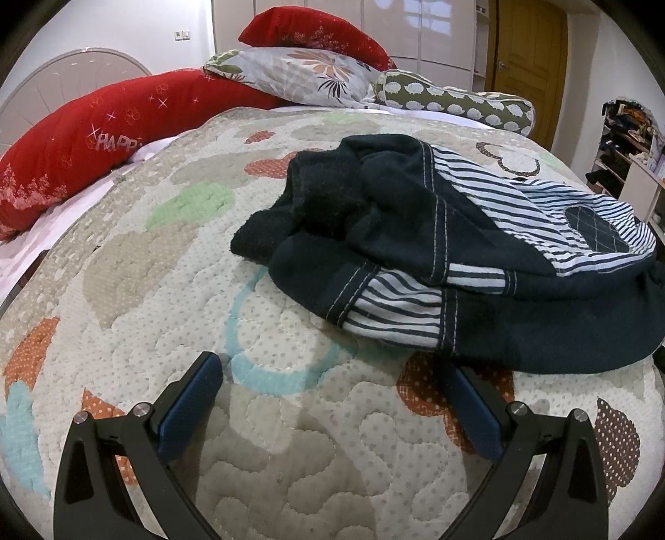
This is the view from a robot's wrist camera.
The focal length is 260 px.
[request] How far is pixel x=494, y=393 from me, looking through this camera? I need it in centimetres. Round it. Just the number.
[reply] 7
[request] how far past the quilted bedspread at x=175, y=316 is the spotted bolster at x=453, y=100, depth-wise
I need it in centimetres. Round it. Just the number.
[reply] 31
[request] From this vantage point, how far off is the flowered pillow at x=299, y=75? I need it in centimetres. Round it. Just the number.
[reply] 45
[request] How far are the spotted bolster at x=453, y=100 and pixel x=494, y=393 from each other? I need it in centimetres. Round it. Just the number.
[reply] 63
